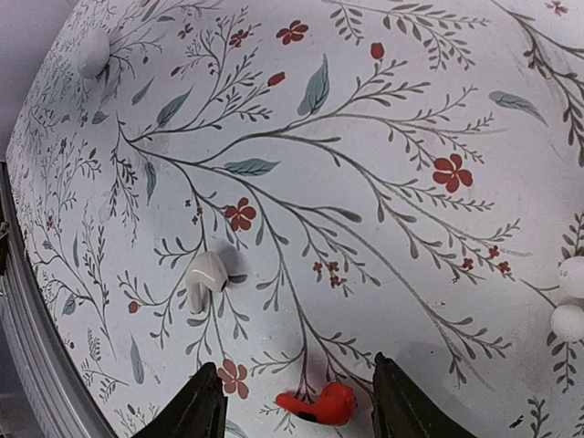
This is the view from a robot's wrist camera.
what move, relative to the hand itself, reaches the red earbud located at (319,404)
0.8 centimeters right; 1.6 centimeters down; 0.2 centimeters back

